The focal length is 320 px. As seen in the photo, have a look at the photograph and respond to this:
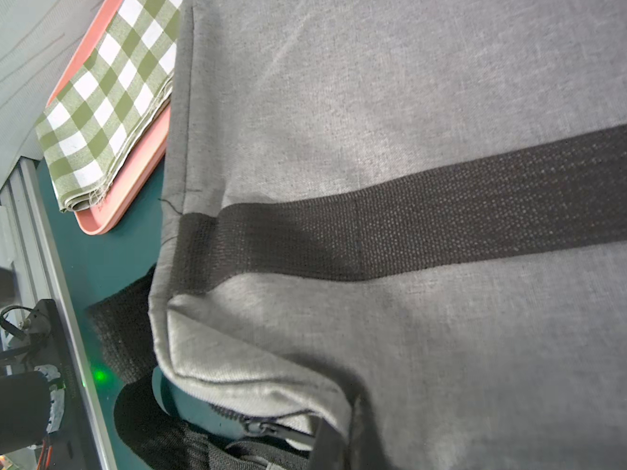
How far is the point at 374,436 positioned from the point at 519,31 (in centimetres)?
13.0

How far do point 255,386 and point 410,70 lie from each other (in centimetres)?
12.3

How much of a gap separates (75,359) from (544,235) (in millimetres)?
421

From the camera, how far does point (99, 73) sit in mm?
394

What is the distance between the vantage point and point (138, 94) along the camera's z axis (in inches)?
13.77

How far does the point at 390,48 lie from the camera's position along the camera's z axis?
0.130 metres

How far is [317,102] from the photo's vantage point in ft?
0.460

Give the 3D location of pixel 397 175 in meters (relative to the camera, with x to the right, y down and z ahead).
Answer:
(0.032, -0.021, 0.118)

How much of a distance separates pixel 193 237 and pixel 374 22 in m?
0.113

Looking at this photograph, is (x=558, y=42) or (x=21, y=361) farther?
(x=21, y=361)

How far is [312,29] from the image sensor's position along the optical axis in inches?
5.91

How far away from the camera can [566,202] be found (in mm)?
92

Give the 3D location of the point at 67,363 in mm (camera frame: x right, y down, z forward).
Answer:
(-248, 122, 341)

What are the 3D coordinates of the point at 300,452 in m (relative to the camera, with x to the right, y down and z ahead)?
(-0.003, 0.047, 0.073)

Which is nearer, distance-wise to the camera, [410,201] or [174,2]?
[410,201]

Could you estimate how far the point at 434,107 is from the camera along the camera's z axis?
11.7cm

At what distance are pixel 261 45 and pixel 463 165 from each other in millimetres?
113

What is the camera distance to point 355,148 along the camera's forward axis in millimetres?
128

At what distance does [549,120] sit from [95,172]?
41.0 cm

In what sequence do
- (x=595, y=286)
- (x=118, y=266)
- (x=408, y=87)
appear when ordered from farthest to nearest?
(x=118, y=266), (x=408, y=87), (x=595, y=286)

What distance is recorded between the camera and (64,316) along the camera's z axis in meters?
0.369

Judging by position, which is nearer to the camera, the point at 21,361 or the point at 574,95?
the point at 574,95

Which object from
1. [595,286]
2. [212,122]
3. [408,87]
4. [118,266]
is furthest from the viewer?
[118,266]
